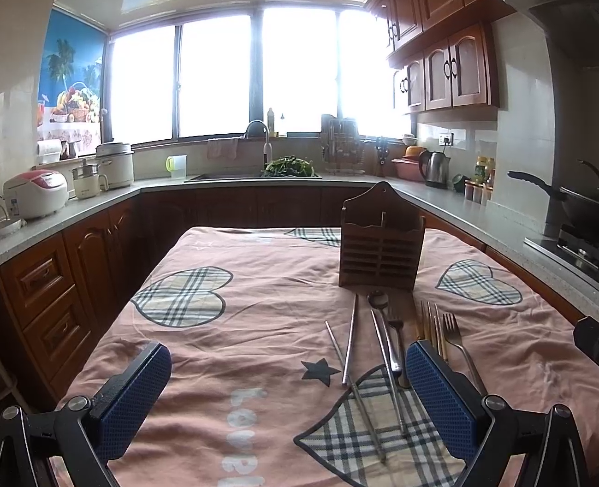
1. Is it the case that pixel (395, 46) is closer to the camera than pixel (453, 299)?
No
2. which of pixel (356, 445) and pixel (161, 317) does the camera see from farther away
Pixel (161, 317) is the more distant one.
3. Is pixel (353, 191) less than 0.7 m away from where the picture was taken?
No
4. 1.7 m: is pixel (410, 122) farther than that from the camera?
Yes
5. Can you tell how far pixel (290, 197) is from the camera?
I'd estimate 1.56 m.
